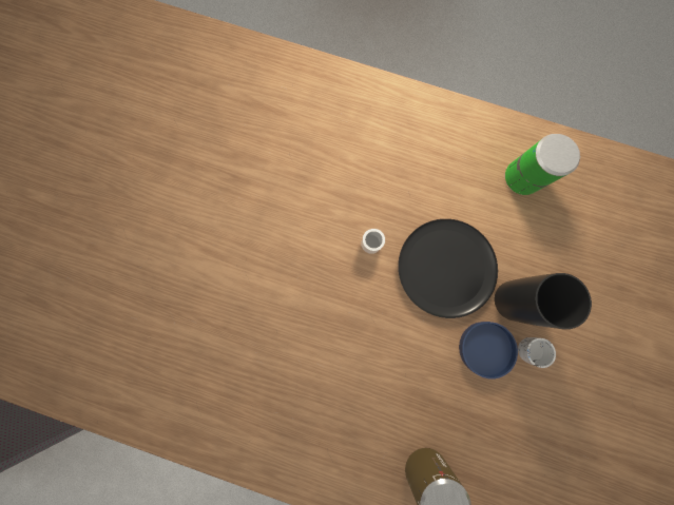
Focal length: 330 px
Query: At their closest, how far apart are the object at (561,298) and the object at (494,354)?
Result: 1.8 cm.
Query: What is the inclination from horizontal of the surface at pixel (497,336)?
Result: 0 deg.
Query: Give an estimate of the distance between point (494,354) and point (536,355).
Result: 7.7 cm.
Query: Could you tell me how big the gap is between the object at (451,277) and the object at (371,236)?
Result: 3.5 cm.
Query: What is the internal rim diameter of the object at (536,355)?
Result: 4.4 cm.
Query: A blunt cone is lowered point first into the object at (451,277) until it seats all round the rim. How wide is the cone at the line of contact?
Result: 18.4 cm.
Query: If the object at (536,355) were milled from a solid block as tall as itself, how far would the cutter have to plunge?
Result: 2.8 cm.
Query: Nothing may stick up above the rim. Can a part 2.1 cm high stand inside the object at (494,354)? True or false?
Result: False.
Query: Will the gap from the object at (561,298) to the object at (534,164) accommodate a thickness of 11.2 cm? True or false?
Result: True.
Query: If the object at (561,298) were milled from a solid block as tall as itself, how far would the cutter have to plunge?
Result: 13.2 cm.
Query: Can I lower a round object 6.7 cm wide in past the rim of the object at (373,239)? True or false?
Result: False.
